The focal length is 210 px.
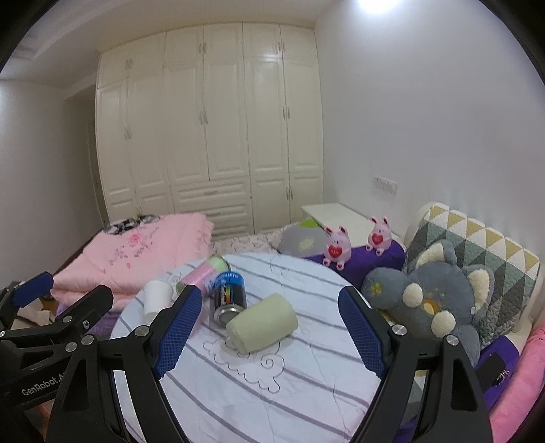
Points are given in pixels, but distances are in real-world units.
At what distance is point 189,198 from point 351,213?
1.491 m

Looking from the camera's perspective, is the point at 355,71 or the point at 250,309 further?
the point at 355,71

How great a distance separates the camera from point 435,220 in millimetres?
721

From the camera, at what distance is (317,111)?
1869mm

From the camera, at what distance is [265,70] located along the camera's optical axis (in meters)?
1.602

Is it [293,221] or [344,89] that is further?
[293,221]

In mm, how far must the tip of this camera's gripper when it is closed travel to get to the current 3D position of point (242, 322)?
209

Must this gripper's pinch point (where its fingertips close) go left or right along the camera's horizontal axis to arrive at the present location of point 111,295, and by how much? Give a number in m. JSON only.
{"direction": "left", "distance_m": 0.109}

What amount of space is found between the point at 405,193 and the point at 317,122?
1270 millimetres

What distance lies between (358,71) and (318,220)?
4.138 ft

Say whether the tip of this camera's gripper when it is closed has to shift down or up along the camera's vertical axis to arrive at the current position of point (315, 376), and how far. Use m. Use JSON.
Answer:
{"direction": "down", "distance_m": 0.180}

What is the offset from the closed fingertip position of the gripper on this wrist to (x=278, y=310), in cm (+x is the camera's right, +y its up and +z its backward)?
(1.5, -8.6, -19.2)

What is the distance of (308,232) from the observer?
4.540 feet

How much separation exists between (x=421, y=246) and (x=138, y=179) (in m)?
2.269

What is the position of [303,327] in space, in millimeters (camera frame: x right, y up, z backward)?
(65, -174, -358)

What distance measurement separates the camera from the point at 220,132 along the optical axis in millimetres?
1774

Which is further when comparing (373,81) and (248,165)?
(248,165)

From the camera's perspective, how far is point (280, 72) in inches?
64.38

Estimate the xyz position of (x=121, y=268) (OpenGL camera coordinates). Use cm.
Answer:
(-71.2, -17.0, -83.2)

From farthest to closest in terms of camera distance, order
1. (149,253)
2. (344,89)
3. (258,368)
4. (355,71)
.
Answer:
(344,89) → (355,71) → (149,253) → (258,368)

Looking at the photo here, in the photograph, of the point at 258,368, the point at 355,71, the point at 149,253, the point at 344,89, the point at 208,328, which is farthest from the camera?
the point at 344,89

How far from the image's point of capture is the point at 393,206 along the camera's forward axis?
1.208 meters

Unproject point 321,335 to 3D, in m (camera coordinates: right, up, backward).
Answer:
(0.095, -0.181, -0.337)

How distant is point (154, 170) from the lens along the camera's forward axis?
175.4 cm

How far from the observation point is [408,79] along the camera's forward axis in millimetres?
767

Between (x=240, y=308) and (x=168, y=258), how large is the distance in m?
0.773

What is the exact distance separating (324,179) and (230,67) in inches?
59.83
